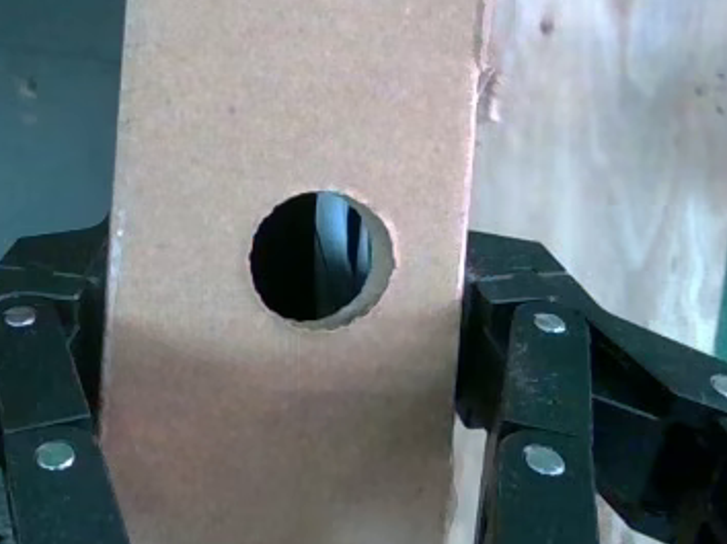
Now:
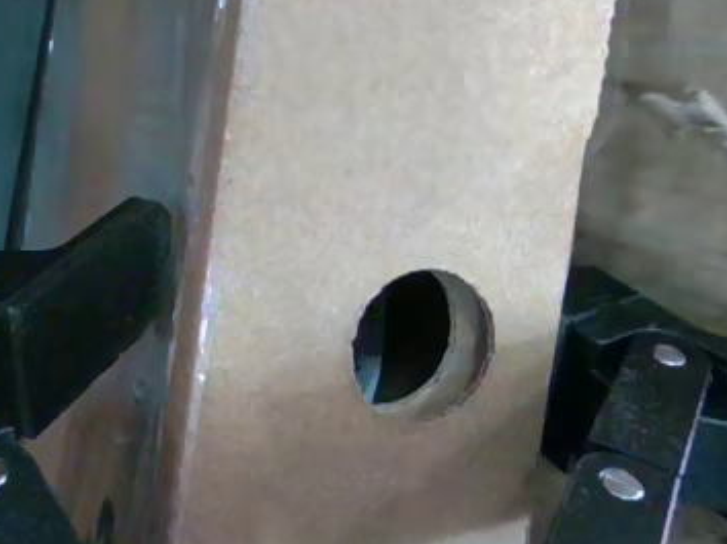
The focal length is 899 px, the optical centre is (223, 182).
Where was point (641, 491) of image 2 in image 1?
on the gripper
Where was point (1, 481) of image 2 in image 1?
on the gripper
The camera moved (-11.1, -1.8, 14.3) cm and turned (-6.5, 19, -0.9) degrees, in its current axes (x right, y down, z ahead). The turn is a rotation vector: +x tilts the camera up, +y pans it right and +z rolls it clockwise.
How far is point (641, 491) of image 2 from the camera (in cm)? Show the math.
Match in image 1: it moves with the camera, so can't triangulate
Estimated depth ≈ 8.6 cm
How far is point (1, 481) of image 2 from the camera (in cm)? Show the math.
Match in image 1: it moves with the camera, so can't triangulate
Estimated depth ≈ 8.3 cm
